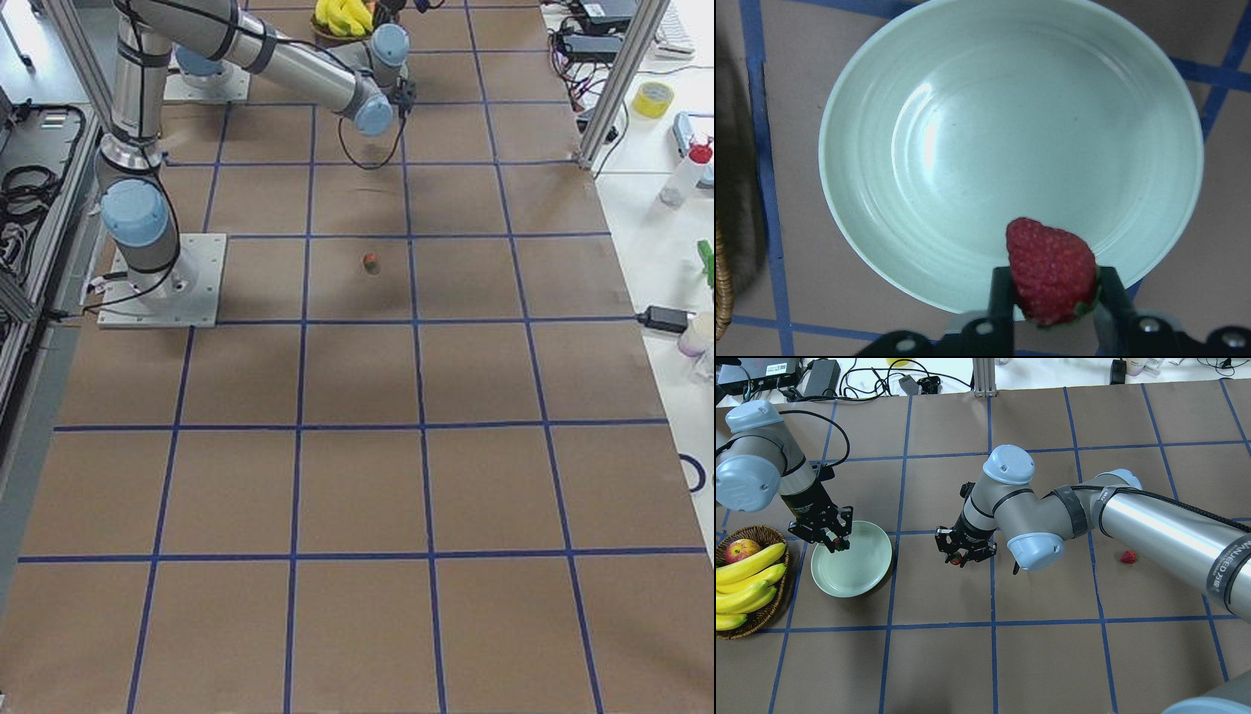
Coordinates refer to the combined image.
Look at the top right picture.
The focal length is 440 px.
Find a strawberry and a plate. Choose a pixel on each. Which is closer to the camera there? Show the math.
Strawberry: at (1050, 265), depth ≈ 14.9 cm
Plate: at (885, 83), depth ≈ 21.1 cm
Depths: 14.9 < 21.1
Answer: strawberry
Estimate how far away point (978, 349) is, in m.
0.101
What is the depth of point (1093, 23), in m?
0.194
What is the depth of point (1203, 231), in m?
0.278
